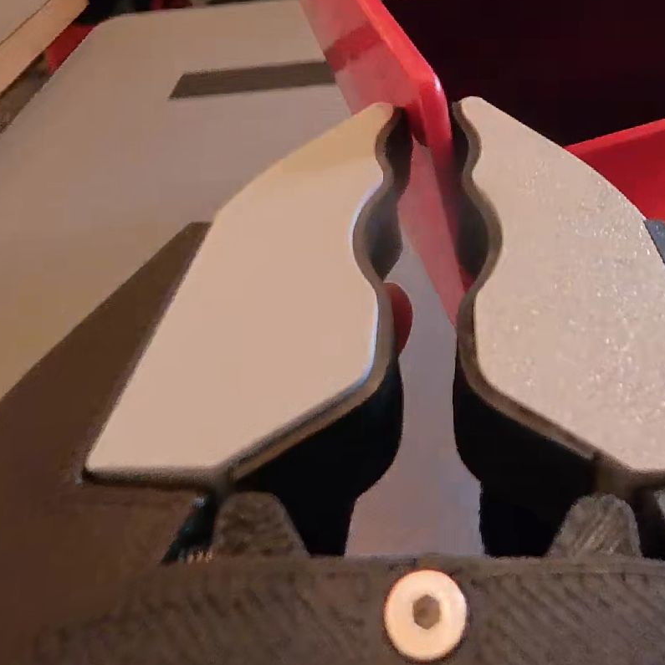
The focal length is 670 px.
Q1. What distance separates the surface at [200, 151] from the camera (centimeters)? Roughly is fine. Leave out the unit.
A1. 48

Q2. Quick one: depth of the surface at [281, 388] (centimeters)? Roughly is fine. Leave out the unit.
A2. 8

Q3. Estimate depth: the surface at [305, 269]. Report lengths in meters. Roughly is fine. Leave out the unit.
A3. 0.09

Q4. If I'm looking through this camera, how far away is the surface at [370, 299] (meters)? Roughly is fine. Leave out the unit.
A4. 0.08

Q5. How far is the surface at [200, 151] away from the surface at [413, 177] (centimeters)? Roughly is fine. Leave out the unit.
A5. 37

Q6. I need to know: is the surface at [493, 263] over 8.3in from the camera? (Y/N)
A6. N

